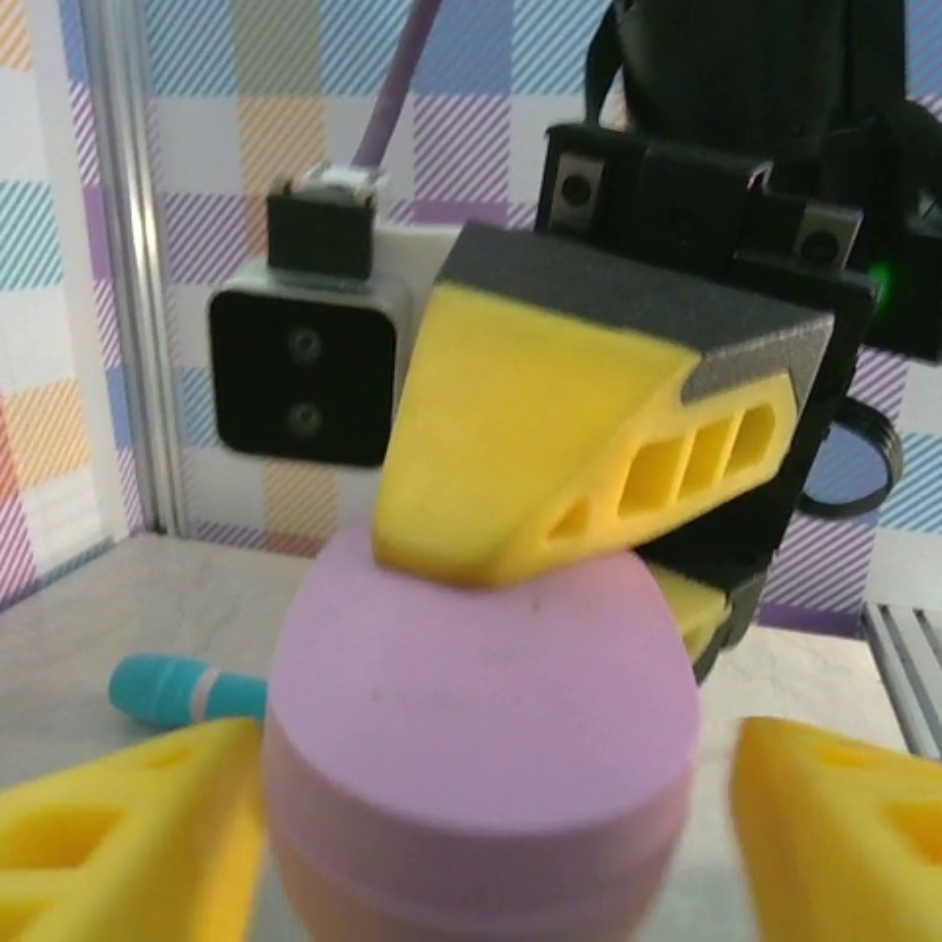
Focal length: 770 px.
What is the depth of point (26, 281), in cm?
67.1
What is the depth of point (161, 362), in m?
0.804
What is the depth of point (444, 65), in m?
0.663
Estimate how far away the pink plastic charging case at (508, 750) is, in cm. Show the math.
Physical size ≈ 3.7 cm
Endpoints: (265, 728), (693, 768)
Apparent size = sqrt((693 - 265)^2 + (768 - 728)^2) = 430 px
Distance = focal length * physical size / apparent size = 770 * 3.7 / 430 = 6.6 cm
